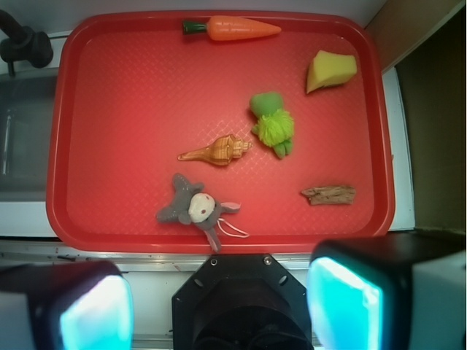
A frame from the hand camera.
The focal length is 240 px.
Depth reading at the wood chip at (330, 194) in centimetres? Digits only.
28
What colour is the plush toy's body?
The plush toy's body is grey.
Need the wood chip at (330, 194)'s length. Answer in centimetres. Digits only.
6
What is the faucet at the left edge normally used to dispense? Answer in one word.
Water
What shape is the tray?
The tray is a rectangle with rounded corners.
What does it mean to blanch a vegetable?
Boil it briefly, then cool it quickly
Measure the width of the wood chip at (330, 194) from the image. Answer in centimetres. Digits only.
2
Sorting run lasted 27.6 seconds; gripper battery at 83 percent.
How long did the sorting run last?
27.6 seconds
